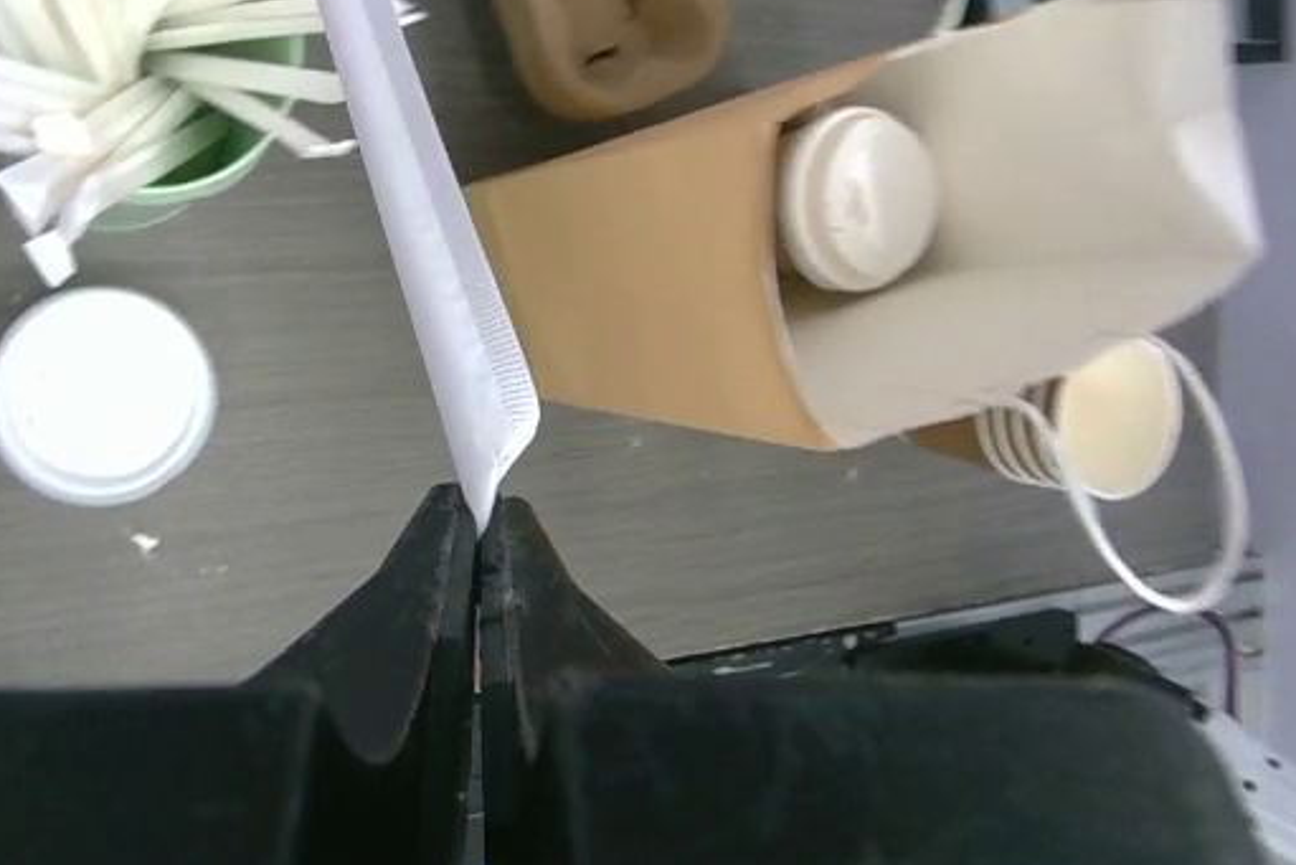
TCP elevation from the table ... 402 mm
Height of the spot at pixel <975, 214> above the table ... 138 mm
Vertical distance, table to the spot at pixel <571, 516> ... 0 mm
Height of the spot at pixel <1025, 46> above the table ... 194 mm
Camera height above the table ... 540 mm
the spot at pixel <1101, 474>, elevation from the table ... 144 mm
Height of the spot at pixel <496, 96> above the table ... 0 mm
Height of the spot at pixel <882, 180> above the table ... 125 mm
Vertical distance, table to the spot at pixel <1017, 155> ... 173 mm
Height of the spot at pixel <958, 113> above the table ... 144 mm
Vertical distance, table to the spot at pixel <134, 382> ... 49 mm
